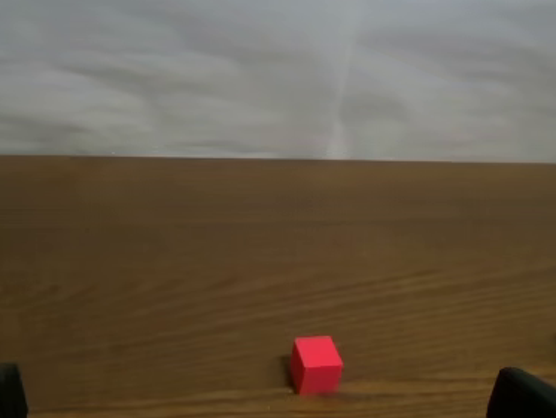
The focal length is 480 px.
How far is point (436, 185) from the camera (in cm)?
63.6
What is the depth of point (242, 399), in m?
0.312
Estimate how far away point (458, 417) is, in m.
0.314
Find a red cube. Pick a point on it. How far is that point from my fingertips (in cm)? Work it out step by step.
Where the fingertips would meet: at (252, 396), depth ~ 9.7 cm
Red cube: at (315, 357), depth ~ 31.5 cm
Forward = object depth - fingertip depth = 31.5 - 9.7 = 21.8 cm
Right of the fingertips ~ 4.1 cm
Down from the fingertips ~ 5.5 cm
Total distance = sqrt(forward**2 + right**2 + down**2) = sqrt(21.8**2 + 4.1**2 + 5.5**2) = 22.9 cm
